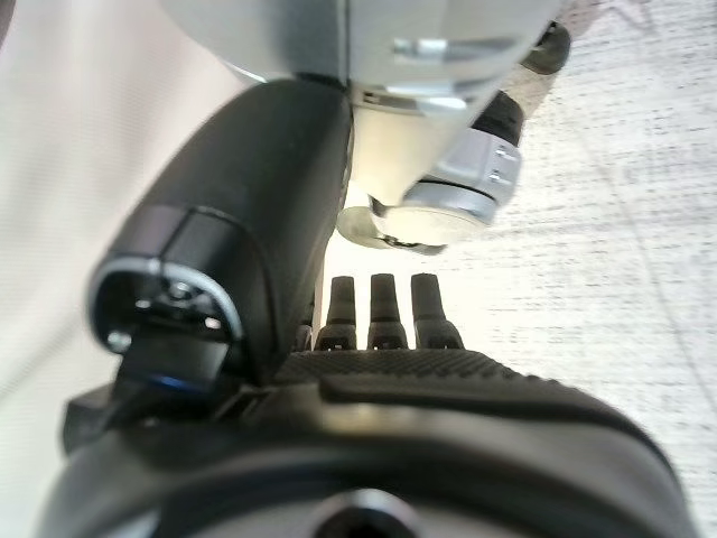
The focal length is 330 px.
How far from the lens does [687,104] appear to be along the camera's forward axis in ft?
1.681

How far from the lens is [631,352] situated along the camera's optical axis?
0.530 meters

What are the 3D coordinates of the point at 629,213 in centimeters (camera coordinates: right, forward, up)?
(47.1, 53.4, 8.5)

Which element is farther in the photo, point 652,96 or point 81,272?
point 652,96

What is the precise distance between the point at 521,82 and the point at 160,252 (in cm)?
71.0

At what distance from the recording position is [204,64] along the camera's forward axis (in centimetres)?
40.7

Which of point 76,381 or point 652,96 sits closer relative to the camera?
point 76,381

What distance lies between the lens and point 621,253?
0.537 metres

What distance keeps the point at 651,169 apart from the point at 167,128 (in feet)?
2.293

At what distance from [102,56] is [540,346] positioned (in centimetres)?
71.4

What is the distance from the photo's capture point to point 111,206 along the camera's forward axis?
0.339 metres

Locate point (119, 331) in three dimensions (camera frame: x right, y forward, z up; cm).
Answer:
(-3.7, 5.9, -1.1)

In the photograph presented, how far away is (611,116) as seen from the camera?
0.543 meters

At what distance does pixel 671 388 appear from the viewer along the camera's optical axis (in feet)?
1.683

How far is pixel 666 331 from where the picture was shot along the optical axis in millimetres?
518

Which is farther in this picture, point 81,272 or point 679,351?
point 679,351

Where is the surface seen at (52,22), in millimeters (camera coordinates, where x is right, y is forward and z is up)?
(-276, 329, 241)

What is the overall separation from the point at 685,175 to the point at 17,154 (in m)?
0.861

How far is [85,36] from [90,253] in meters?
0.220

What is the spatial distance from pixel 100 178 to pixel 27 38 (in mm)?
150

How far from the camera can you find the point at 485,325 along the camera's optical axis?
0.591m
